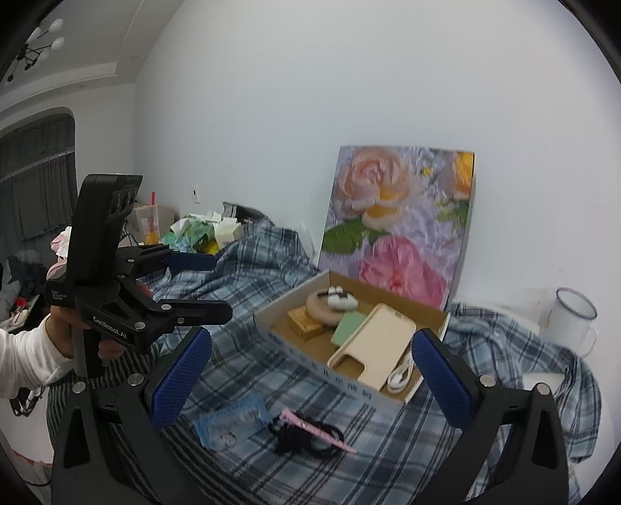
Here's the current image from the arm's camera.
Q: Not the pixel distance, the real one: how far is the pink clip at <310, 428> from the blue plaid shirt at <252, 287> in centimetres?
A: 31.4
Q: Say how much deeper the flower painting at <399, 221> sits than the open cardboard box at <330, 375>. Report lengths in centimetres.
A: 16.6
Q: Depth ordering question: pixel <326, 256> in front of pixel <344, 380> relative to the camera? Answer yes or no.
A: No.
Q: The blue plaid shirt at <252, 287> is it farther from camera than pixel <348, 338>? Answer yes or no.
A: Yes.
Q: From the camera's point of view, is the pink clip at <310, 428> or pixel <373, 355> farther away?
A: pixel <373, 355>
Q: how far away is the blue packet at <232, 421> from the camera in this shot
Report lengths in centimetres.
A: 18.4
